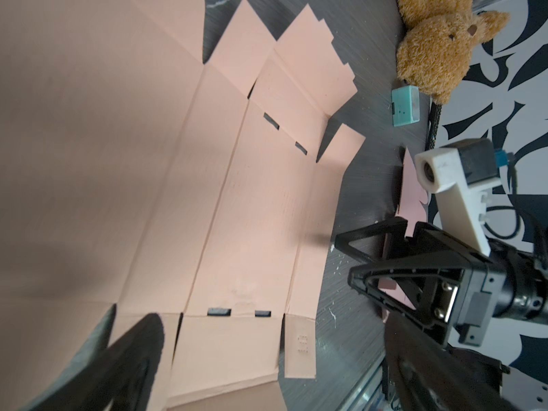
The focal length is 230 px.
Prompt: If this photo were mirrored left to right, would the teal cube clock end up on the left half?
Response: yes

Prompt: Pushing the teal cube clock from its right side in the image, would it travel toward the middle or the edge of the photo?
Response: the middle

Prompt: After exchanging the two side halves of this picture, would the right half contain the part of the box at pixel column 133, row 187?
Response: yes

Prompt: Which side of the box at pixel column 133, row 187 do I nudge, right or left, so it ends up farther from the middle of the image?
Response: right

